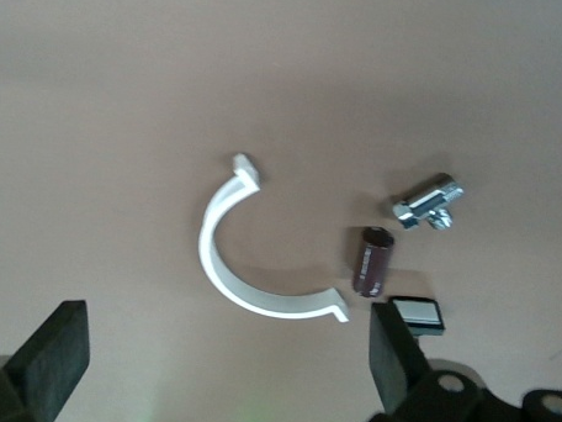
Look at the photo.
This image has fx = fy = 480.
Prompt: Would cropping away the left half of the photo leave the brown cylinder @ (x=376, y=241) in it?
Response: yes

Prompt: After a horizontal flip of this photo, the gripper would be on which side of the brown cylinder @ (x=376, y=241): right or left?
Response: right

